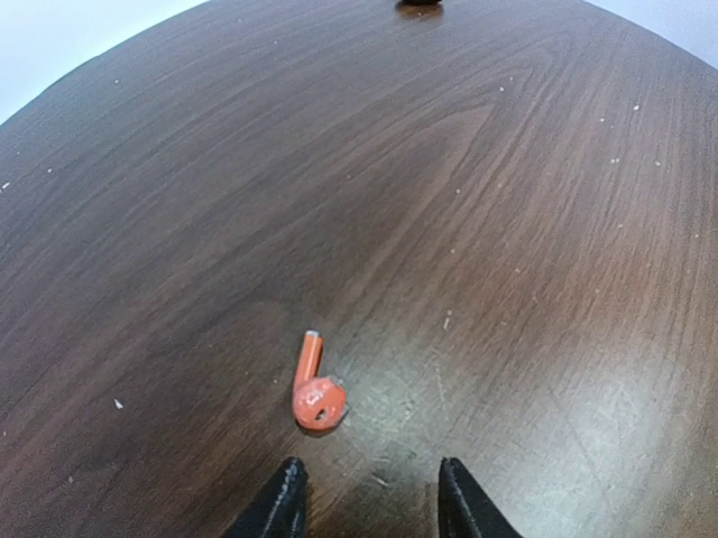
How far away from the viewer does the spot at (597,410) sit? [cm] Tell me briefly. Relative to the camera, the spot at (597,410) sits at a depth of 11.5 centimeters.
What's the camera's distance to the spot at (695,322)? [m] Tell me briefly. The spot at (695,322) appears at a camera distance of 0.131 meters.
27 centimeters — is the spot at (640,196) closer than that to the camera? Yes
